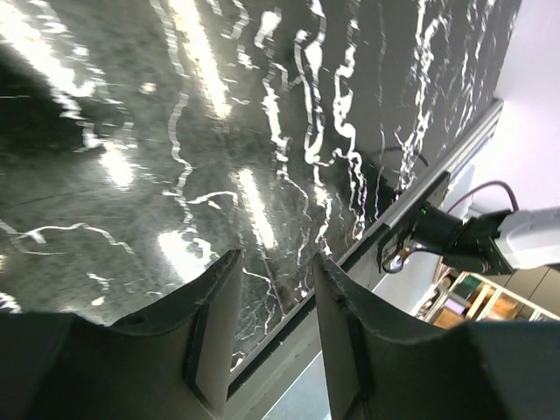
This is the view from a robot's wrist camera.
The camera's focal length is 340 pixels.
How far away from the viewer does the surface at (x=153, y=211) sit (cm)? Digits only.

19.8

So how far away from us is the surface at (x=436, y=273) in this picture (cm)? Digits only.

90.0

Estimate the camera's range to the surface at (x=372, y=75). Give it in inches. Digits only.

11.6

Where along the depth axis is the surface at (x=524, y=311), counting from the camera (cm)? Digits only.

372.9

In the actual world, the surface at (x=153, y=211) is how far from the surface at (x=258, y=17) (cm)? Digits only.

12.6

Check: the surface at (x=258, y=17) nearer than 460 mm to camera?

Yes.

